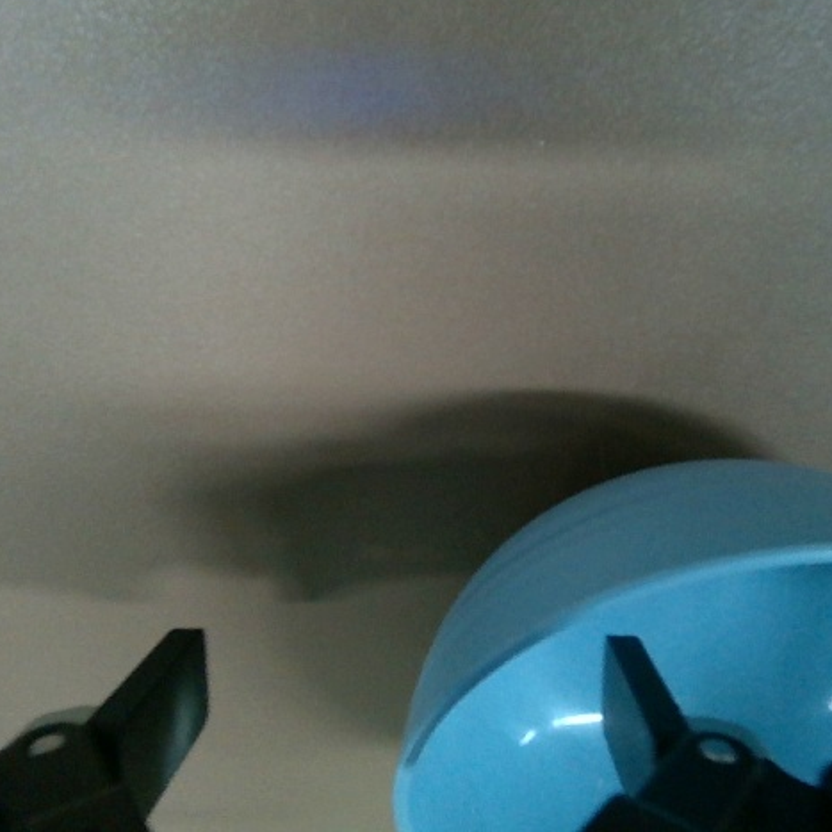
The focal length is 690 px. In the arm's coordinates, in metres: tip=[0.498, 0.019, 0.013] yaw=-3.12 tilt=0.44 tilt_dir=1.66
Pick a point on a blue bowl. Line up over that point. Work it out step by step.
Blue bowl: at (813, 613)
Going straight down, the gripper lands at: (405, 673)
Gap right in the picture ≈ 0.102 m
Gap up in the picture ≈ 0.004 m
Picture right, in the arm's axes = (cos(yaw), sin(yaw)) = (cos(-3.12), sin(-3.12)) = (-1.000, -0.022)
Picture up, in the arm's axes = (-sin(yaw), cos(yaw)) = (0.022, -1.000)
Move = gap right × picture right + gap up × picture up = 0.102 × (-1.000, -0.022) + 0.004 × (0.022, -1.000) = (-0.102, -0.006) m
Target = tip + move = (0.498, 0.019) + (-0.102, -0.006) = (0.396, 0.013) m
Length of the move = √((-0.102)² + (-0.006)²) = 0.102 m
Lined up already (within 0.02 m)? 0.102 ≥ 0.02, so no
